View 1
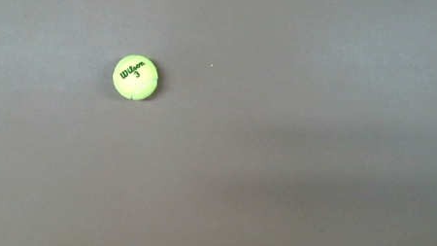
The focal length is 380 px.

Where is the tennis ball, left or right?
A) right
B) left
B)
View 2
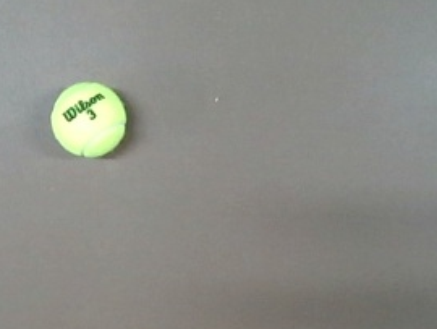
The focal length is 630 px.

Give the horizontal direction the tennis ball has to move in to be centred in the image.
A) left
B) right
B)
